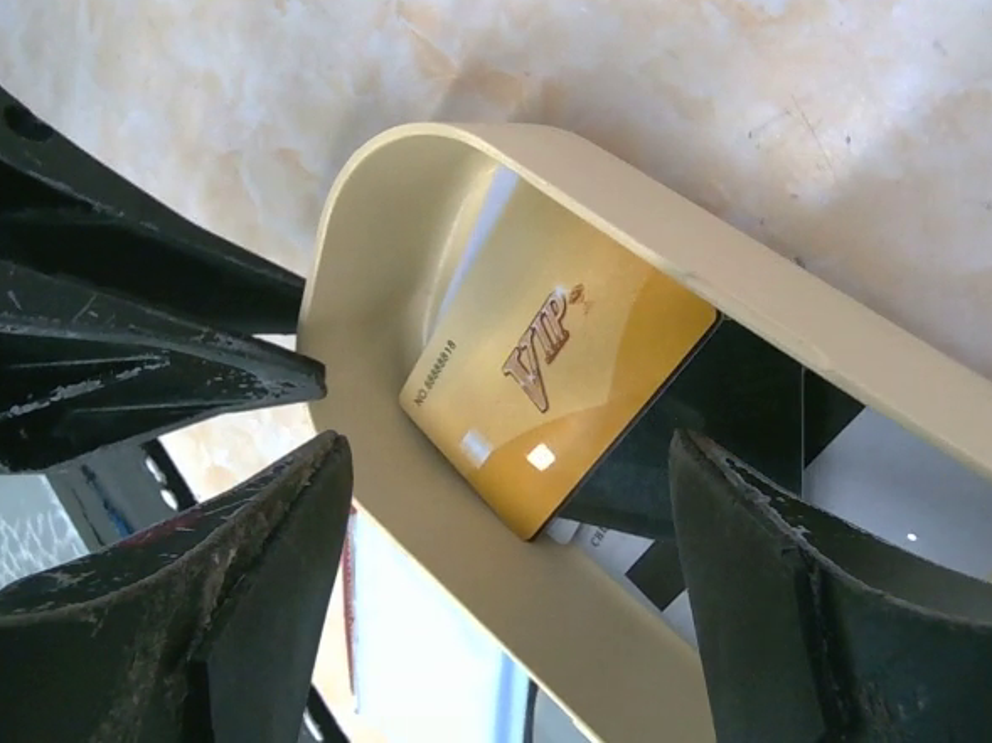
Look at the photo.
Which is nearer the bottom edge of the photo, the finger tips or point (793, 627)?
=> Point (793, 627) is closer to the bottom edge than the finger tips.
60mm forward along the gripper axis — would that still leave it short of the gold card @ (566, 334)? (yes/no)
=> no
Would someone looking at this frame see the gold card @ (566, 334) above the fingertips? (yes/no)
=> Yes.
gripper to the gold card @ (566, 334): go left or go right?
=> My answer: right.
